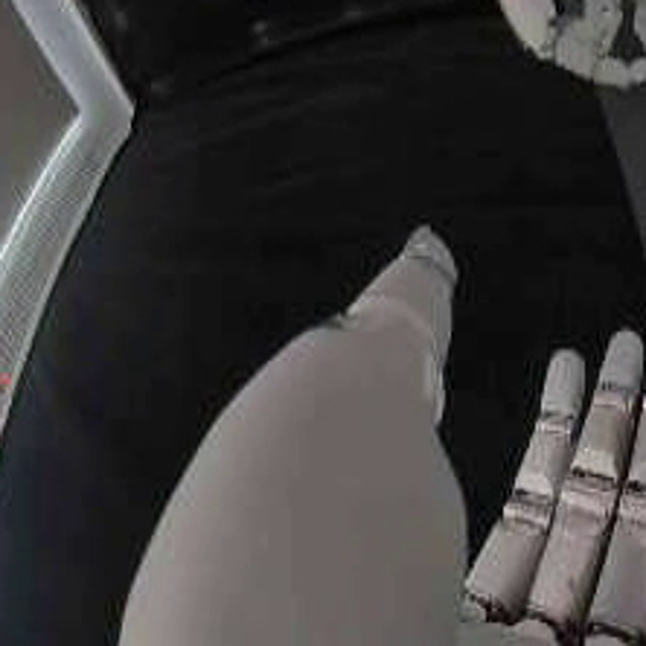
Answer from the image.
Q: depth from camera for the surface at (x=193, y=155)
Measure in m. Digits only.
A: 1.476
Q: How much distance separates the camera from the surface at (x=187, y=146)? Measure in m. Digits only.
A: 1.534
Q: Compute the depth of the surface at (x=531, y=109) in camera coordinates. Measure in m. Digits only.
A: 0.969
